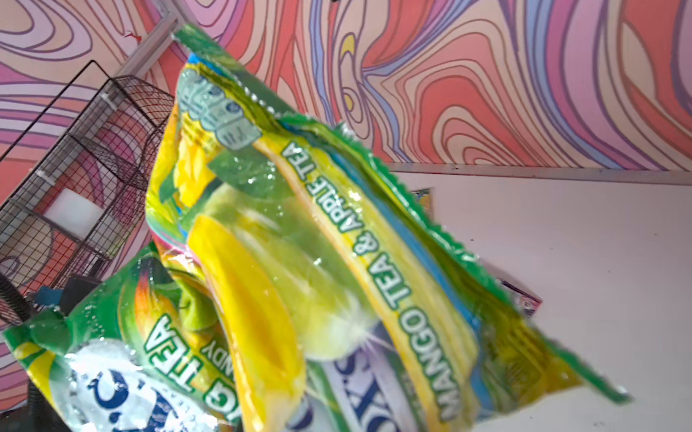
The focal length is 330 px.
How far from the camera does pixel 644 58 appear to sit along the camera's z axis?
1.510ft

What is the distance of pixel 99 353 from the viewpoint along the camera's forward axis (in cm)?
8.7

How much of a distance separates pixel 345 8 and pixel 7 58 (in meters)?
0.50

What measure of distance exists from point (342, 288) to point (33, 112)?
2.052 ft

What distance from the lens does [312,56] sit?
0.61 m

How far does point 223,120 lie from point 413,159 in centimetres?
65.2

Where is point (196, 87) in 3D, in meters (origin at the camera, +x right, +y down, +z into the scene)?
(-0.043, -0.034, 0.090)

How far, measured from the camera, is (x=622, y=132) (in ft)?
1.75

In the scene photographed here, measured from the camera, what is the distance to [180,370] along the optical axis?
82mm

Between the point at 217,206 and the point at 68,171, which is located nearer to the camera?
the point at 217,206

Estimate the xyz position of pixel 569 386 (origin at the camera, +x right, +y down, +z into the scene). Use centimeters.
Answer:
(4.1, 3.1, 7.1)

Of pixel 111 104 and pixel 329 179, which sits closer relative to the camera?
pixel 329 179

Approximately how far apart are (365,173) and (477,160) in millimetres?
622

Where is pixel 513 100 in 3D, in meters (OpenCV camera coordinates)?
(0.234, -0.154, 0.550)

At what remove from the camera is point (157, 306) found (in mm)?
88

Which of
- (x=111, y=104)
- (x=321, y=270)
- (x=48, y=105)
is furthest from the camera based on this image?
(x=111, y=104)

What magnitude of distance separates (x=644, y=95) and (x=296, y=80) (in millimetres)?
502

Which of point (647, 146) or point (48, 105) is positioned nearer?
point (48, 105)

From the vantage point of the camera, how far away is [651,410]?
0.39 meters

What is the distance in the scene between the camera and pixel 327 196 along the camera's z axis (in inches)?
3.05

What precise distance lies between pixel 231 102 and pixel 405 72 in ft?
1.76

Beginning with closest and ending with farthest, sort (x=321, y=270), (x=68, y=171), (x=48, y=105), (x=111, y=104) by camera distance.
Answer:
1. (x=321, y=270)
2. (x=48, y=105)
3. (x=68, y=171)
4. (x=111, y=104)

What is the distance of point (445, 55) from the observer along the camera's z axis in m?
0.53
